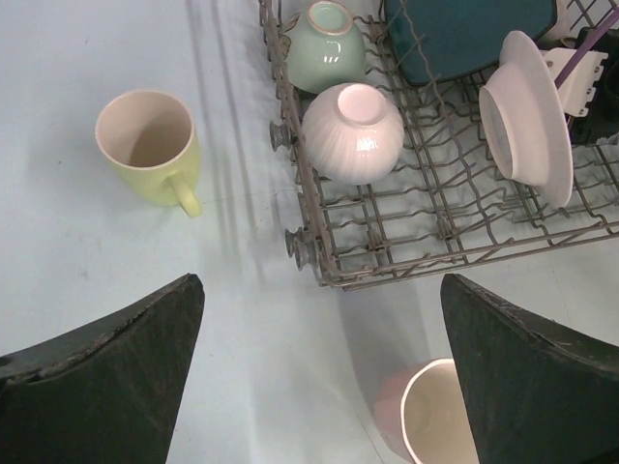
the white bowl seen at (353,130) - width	4 inches.
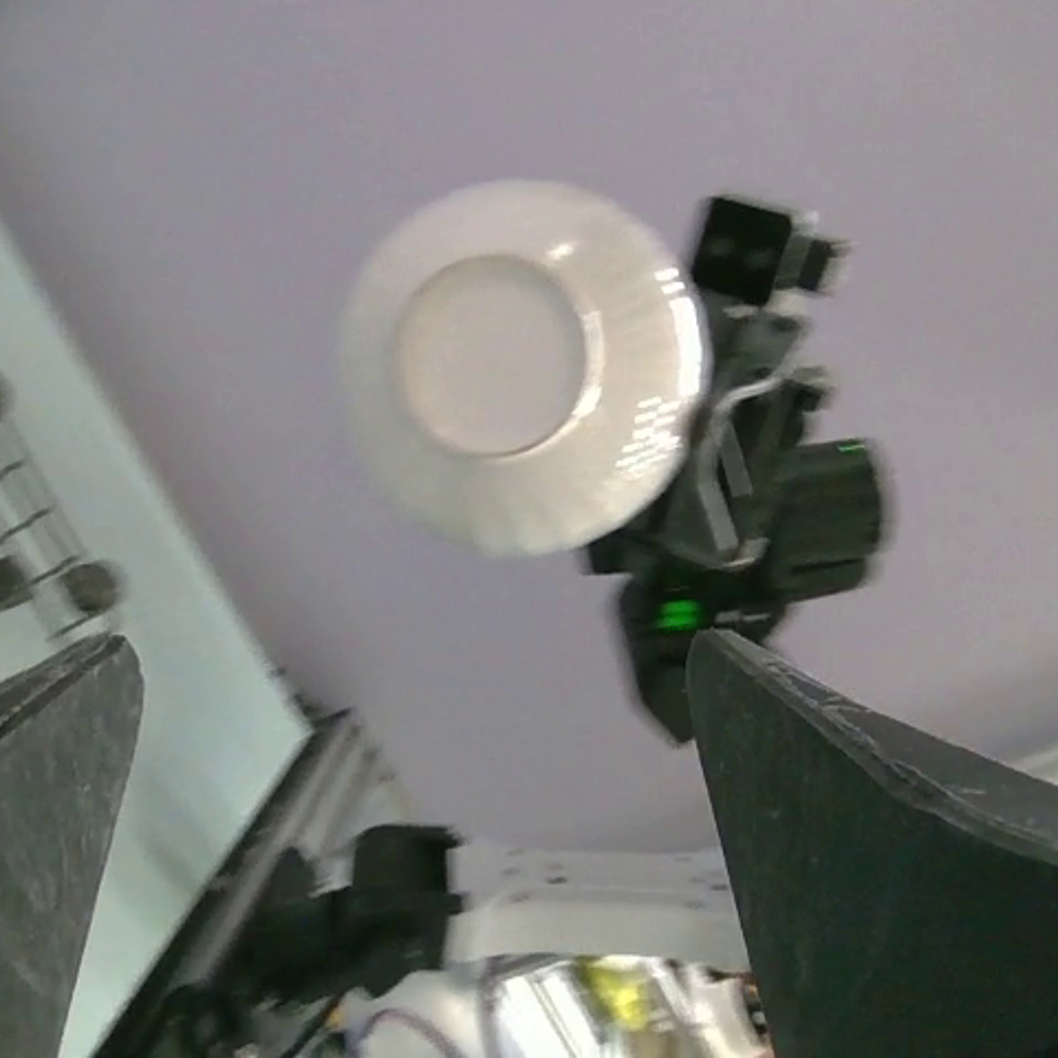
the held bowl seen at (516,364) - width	4 inches.
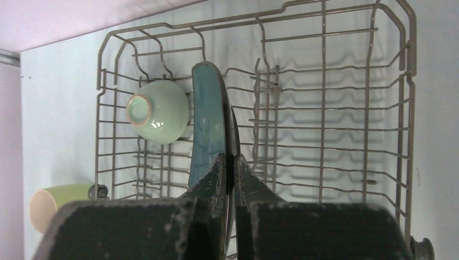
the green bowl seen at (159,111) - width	4 inches.
